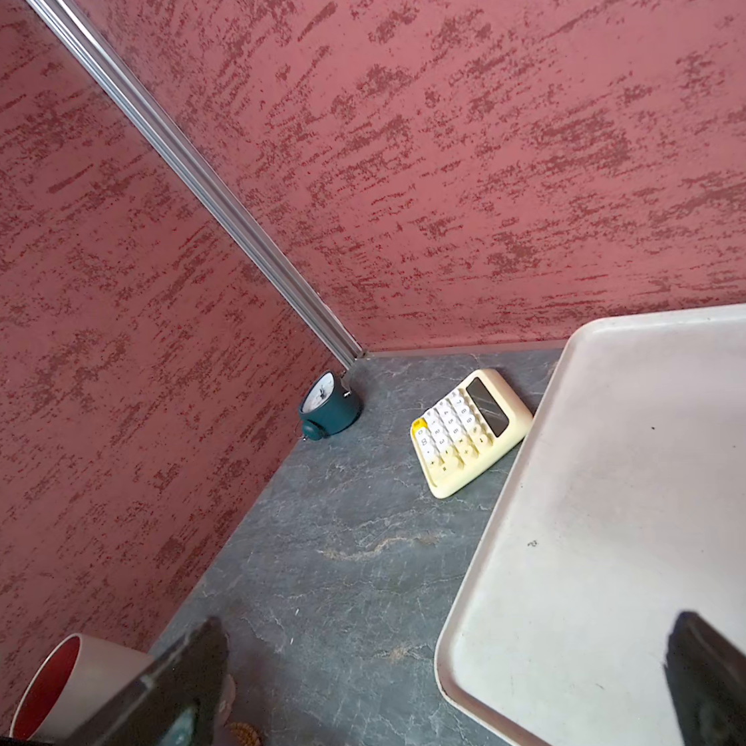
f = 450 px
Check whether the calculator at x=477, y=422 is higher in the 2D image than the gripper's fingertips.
Yes.
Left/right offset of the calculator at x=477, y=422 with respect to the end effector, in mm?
Something like 45 mm right.
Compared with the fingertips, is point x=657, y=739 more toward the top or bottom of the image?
Point x=657, y=739 is closer to the bottom edge than the fingertips.
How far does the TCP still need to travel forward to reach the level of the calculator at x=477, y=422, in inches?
Something like 14.3 in.
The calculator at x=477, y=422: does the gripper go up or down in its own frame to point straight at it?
Move the gripper down.
